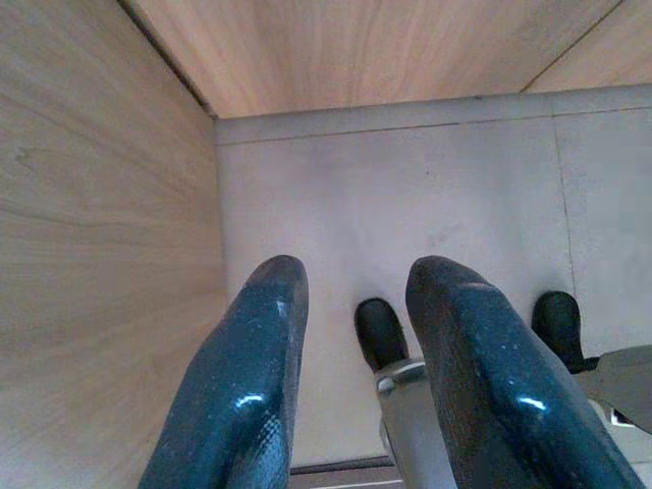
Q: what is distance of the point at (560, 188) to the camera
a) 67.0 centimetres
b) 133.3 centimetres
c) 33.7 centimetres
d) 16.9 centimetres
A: a) 67.0 centimetres
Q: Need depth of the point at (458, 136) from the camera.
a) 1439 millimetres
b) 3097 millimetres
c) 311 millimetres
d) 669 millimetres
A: d) 669 millimetres
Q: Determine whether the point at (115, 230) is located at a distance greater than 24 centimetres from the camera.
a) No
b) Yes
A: b) Yes
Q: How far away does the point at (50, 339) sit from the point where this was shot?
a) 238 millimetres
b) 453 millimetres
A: a) 238 millimetres
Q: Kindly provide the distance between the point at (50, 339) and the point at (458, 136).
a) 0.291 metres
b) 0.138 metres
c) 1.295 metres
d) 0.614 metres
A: d) 0.614 metres
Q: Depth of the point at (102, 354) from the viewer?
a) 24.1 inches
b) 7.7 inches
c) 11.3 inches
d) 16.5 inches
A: c) 11.3 inches
